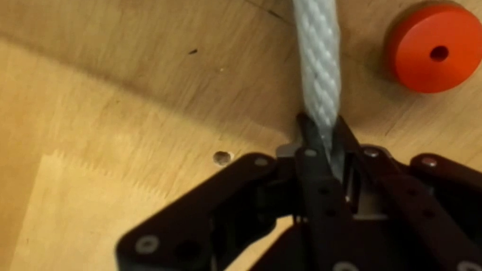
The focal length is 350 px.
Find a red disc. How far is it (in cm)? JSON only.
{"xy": [438, 39], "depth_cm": 14.1}
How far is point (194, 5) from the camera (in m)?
0.15
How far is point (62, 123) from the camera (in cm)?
17.6
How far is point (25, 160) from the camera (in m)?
0.19
